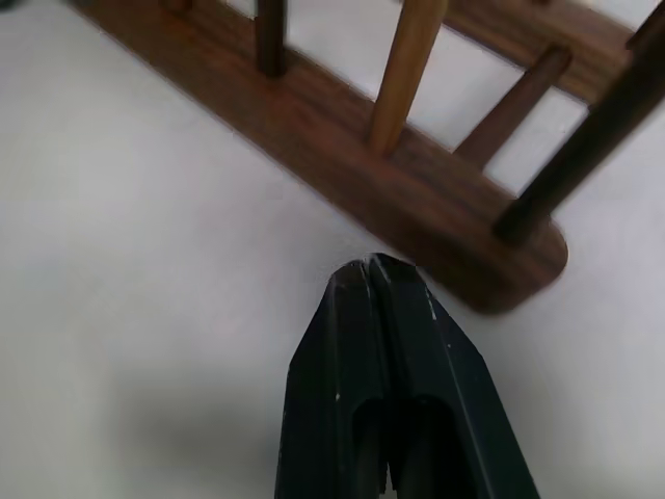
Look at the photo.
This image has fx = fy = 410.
Operator: Please tell me the depth of the surface at (263, 289) as seen from the camera.
Robot: 104 mm
Operator: Which is at a greater distance from the camera, the surface at (529, 228) or the surface at (520, 121)?
Robot: the surface at (520, 121)
Operator: What is the depth value of the surface at (554, 338)?
Robot: 99 mm
Operator: For the log: distance between the surface at (554, 338) and the surface at (193, 478)?
Robot: 88 mm
Operator: camera to the surface at (193, 478) longer than camera to the surface at (341, 244)?
Robot: no
Operator: Estimate, in the real 3D scene, the distance from the surface at (520, 121) to the surface at (341, 244).
Robot: 92 mm
Operator: How far from the camera would you say the surface at (236, 190) is?
Robot: 115 mm
